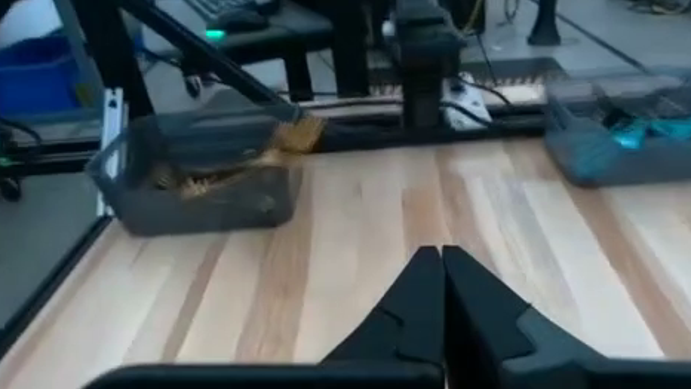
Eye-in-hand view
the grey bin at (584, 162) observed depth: 49.1 cm.
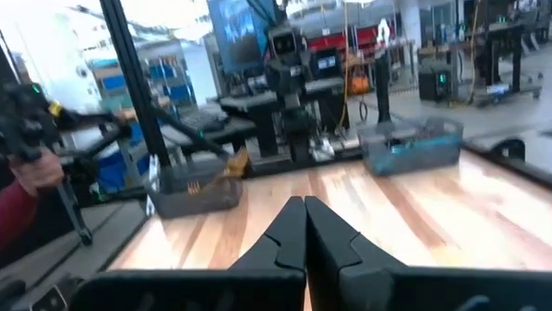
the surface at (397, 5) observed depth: 409.7 cm.
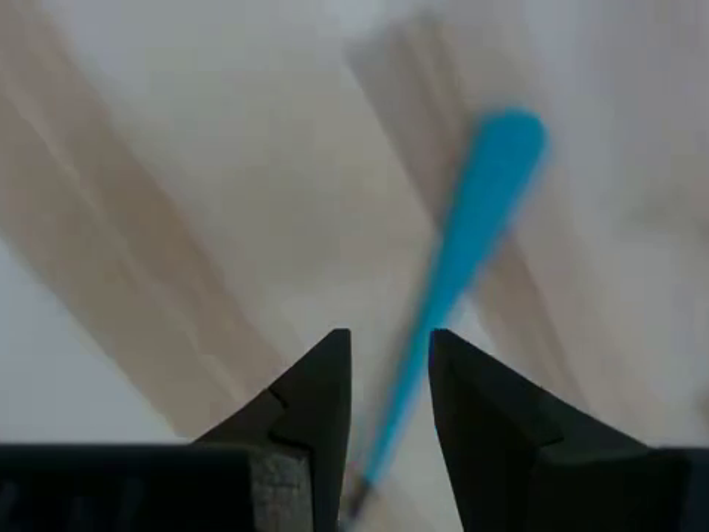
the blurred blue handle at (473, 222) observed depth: 13.2 cm.
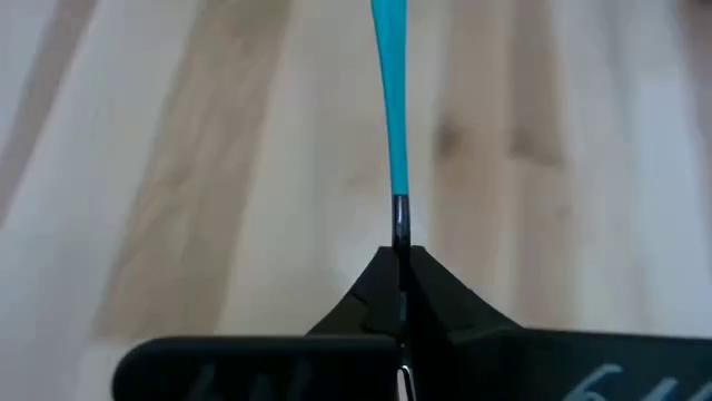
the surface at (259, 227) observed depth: 15.6 cm.
